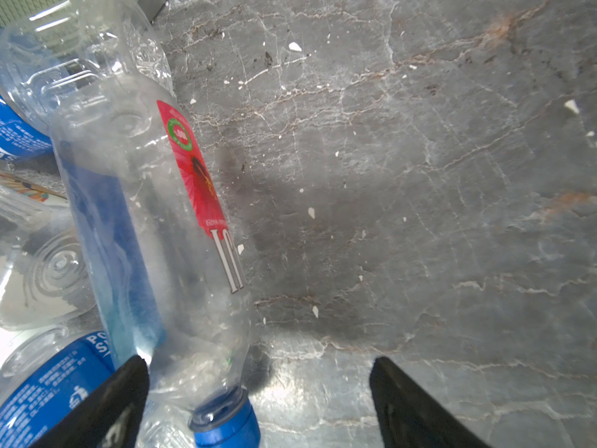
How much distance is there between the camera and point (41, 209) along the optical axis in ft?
0.343

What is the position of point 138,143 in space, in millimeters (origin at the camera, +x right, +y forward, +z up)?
(-74, 106, 35)

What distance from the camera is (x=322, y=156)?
0.164 m

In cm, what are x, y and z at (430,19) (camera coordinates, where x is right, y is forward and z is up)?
(8.0, 17.0, 11.8)

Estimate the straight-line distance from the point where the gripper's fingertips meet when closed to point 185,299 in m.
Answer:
0.041

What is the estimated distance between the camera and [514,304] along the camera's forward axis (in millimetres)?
156

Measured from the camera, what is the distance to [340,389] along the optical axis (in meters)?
0.153

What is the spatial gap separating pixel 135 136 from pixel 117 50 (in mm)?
50

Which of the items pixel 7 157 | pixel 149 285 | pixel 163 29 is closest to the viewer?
pixel 149 285

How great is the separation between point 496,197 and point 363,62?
0.109 metres

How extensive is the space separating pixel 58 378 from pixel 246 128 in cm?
16.4

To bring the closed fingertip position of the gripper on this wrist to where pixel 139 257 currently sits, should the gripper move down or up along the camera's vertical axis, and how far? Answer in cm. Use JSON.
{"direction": "up", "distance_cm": 3.7}

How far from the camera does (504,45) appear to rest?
168 mm

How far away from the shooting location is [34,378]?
0.099 metres

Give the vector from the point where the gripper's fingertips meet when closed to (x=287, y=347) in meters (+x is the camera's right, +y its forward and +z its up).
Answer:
(0.008, 0.062, -0.021)

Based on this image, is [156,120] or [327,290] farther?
[327,290]

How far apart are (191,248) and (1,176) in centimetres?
12.4

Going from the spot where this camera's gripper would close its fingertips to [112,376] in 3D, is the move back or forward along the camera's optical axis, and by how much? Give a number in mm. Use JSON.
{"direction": "back", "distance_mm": 22}

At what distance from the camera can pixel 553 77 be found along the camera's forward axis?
16.6cm

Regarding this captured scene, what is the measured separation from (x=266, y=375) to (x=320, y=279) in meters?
0.064

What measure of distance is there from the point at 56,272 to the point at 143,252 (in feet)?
0.203

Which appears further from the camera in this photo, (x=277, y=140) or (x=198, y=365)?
(x=277, y=140)

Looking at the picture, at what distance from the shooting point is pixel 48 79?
0.374 ft

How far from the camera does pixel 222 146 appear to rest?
165 mm

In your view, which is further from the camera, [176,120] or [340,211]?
[340,211]

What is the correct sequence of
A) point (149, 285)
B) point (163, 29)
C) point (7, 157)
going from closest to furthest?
point (149, 285) → point (7, 157) → point (163, 29)

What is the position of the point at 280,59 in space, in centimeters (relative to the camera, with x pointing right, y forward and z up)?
(-1.4, 16.9, 10.4)
